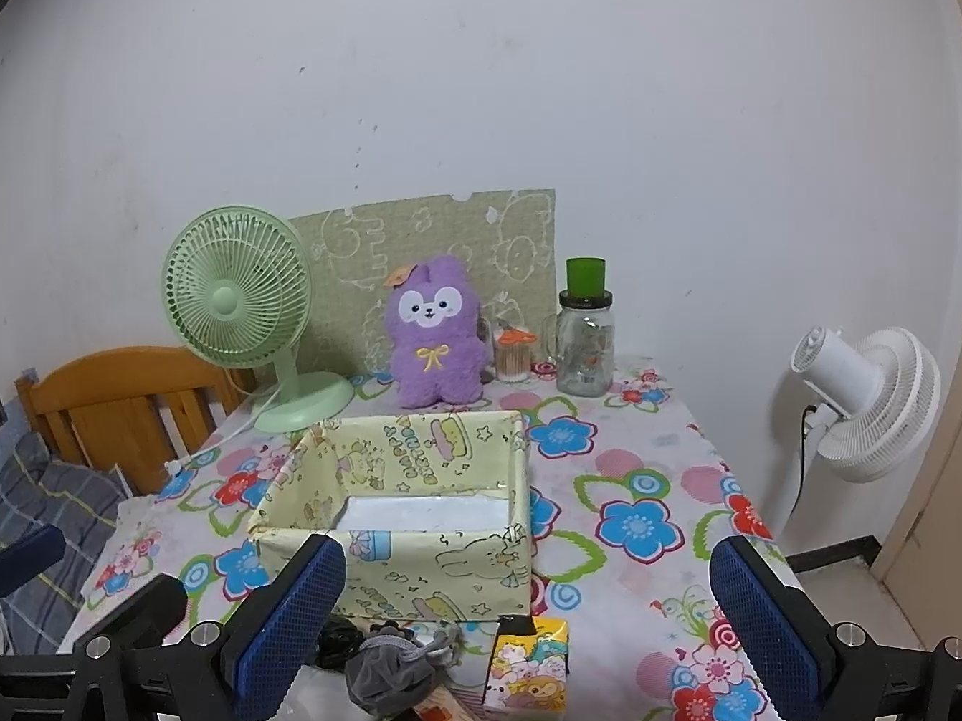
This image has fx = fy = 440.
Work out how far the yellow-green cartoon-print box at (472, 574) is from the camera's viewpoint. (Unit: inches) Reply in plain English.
From the viewpoint of this photo, the yellow-green cartoon-print box at (472, 574) is 10.6 inches away.
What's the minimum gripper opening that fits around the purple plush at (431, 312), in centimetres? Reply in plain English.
Side to side, the width of the purple plush at (431, 312) is about 12.3 centimetres.
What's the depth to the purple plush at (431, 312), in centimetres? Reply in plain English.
The z-distance from the camera to the purple plush at (431, 312) is 58.8 centimetres.
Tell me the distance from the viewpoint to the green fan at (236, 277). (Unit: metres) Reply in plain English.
The distance between the lens and the green fan at (236, 277) is 0.418 metres.
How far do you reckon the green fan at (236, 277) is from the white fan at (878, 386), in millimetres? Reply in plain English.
Taking depth into account, the green fan at (236, 277) and the white fan at (878, 386) are 931 millimetres apart.
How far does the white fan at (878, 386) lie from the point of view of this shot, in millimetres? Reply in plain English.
In camera coordinates, the white fan at (878, 386) has a depth of 553 millimetres.
